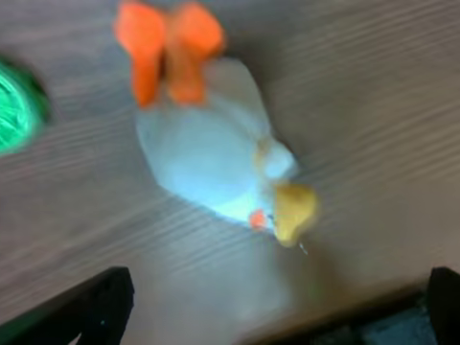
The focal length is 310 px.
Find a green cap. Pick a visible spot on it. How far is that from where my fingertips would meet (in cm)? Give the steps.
Where the fingertips would meet: pixel (273, 285), depth ≈ 9.5 cm
Green cap: pixel (7, 100), depth ≈ 16.5 cm
Ahead = object depth - fingertip depth = 16.5 - 9.5 = 7.0 cm
Right of the fingertips ≈ -14.3 cm
Down from the fingertips ≈ -7.3 cm
Straight-line distance = sqrt(ahead^2 + right^2 + down^2) = sqrt(7.0^2 + (-14.3)^2 + (-7.3)^2) = 17.5 cm
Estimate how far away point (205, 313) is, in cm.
29.6
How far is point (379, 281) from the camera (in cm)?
32.6
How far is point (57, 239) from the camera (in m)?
0.23
